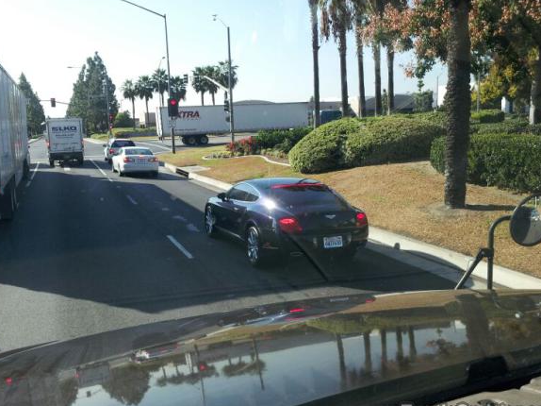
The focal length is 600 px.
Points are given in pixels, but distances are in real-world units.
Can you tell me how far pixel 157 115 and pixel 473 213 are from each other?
175 feet

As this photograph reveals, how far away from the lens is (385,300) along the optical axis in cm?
442

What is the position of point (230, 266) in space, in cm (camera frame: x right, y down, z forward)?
(-69, 110, 1026)

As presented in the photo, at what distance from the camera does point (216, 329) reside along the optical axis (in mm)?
3775

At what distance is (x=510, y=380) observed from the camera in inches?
109

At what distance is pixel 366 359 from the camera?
111 inches

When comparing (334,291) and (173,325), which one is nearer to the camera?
(173,325)

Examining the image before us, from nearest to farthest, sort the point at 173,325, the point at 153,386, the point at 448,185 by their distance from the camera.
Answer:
1. the point at 153,386
2. the point at 173,325
3. the point at 448,185

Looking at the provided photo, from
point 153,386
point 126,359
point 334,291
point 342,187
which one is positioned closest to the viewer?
point 153,386

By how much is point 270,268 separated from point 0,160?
7305 millimetres

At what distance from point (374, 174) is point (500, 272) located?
10.4 meters

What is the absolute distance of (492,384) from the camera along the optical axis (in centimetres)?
273

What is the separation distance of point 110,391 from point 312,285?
6.62 meters

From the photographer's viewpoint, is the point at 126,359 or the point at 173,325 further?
the point at 173,325

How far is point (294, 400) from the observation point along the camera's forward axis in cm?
237

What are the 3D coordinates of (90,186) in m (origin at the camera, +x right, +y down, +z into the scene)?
(-7.54, -0.69, 24.96)

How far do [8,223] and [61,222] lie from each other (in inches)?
54.3

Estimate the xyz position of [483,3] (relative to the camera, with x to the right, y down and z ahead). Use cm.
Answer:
(592, -555, 1663)

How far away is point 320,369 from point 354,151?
19.4 m

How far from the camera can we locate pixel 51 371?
10.1 ft

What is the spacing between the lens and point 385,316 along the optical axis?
3.70 meters

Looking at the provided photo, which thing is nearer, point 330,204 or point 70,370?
point 70,370

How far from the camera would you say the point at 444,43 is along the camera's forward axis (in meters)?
19.9
